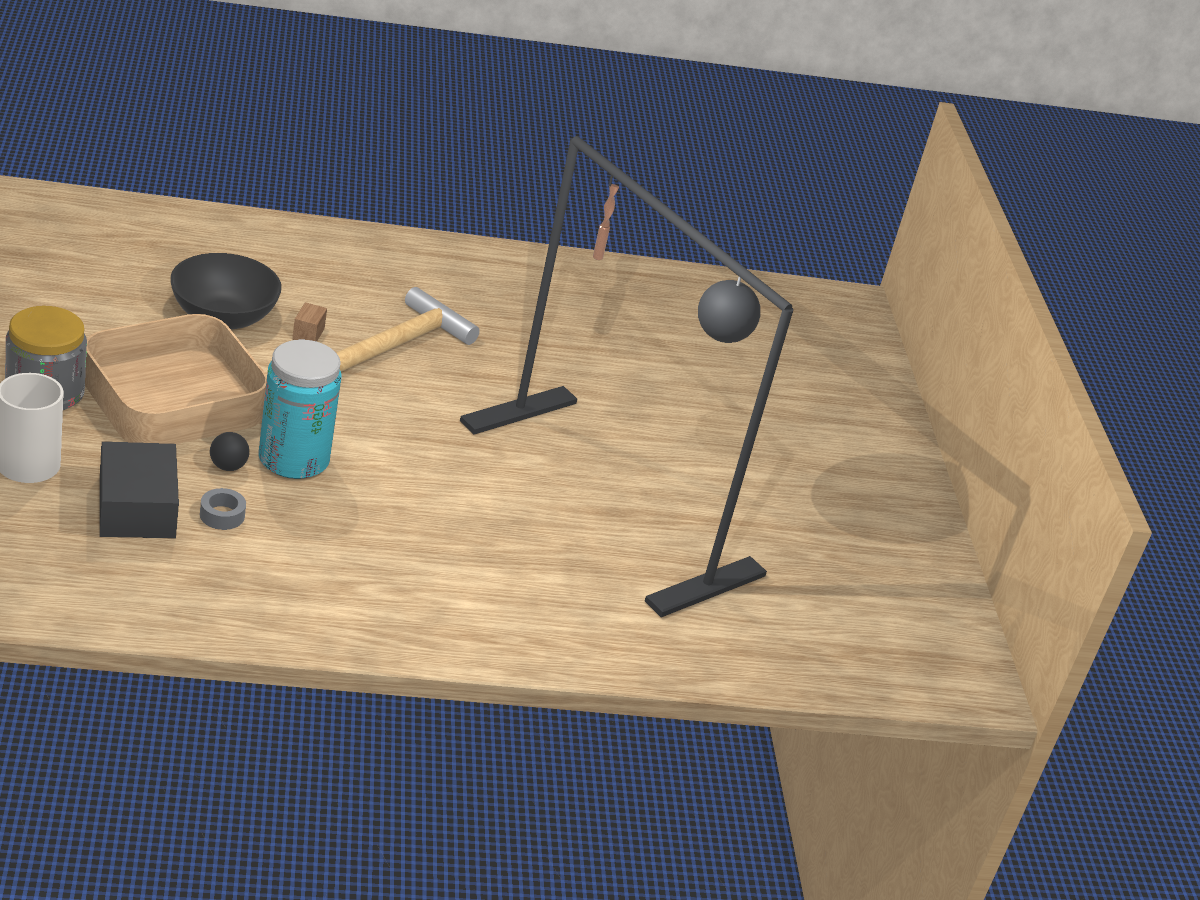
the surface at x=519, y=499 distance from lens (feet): 7.7
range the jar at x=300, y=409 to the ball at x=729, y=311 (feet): 1.6
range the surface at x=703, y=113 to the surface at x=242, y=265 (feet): 8.5
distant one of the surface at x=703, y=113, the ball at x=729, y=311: surface at x=703, y=113
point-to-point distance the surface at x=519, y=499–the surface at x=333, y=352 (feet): 0.9
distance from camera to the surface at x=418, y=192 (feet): 14.4
